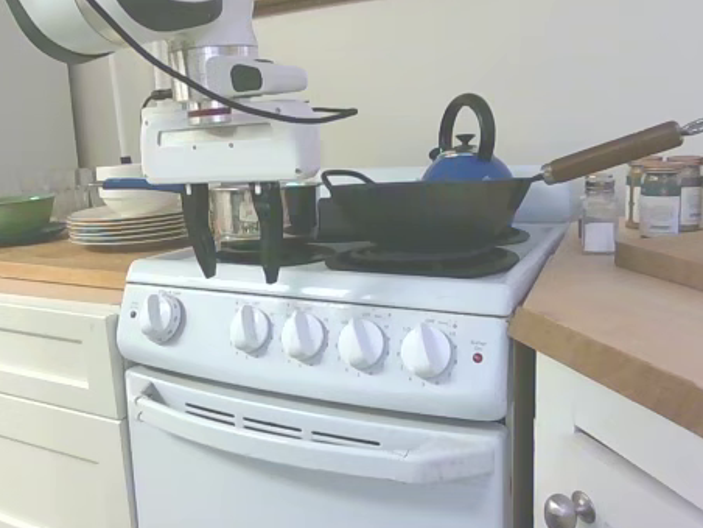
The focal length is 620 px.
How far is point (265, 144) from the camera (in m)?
0.56
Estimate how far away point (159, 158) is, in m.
0.63
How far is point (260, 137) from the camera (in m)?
0.56
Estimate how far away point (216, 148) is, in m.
0.59
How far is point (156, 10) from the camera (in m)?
0.48
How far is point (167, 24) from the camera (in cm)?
49.2
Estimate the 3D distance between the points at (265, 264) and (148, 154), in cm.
17.0
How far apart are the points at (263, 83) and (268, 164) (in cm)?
7.4
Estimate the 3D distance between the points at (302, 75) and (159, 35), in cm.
13.4
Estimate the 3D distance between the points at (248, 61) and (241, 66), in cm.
2.0
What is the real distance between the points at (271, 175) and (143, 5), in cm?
17.9
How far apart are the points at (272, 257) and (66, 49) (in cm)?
26.4
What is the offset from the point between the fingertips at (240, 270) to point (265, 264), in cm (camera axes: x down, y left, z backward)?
-0.9, -2.8, 3.1
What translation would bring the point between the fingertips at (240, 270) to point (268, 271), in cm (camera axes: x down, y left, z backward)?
-0.1, -3.1, 3.1
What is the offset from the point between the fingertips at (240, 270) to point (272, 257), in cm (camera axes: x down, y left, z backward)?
-1.5, -3.5, 2.8
